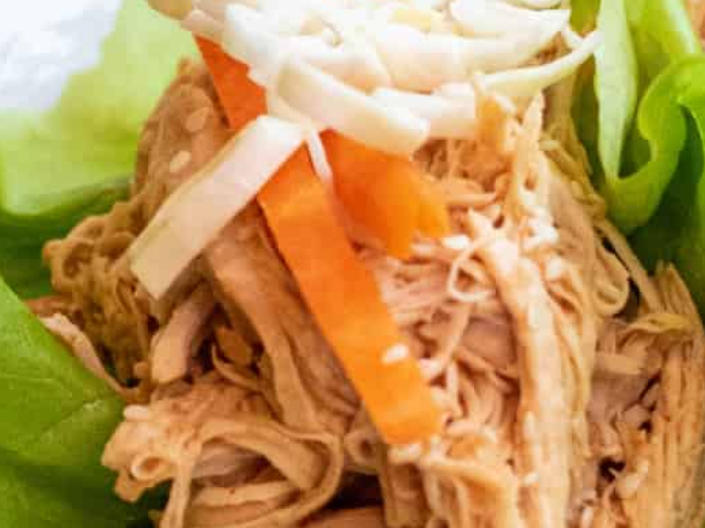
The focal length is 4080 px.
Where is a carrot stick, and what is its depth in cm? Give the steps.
Location: (332, 276)
Endpoints: (209, 41), (420, 436)
Size in the image = sqrt((420 - 209)**2 + (436 - 41)**2) = 448 px
True size ~ 5.5 cm
Depth = focal length * true size / size in the image = 4080 * 5.5 / 448 = 50.1 cm
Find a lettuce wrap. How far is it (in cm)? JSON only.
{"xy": [49, 424], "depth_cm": 51.5}
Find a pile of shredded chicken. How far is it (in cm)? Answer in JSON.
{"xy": [501, 456], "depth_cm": 49.5}
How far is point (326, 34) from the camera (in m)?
0.517
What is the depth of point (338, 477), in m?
0.504
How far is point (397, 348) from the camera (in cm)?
49.4
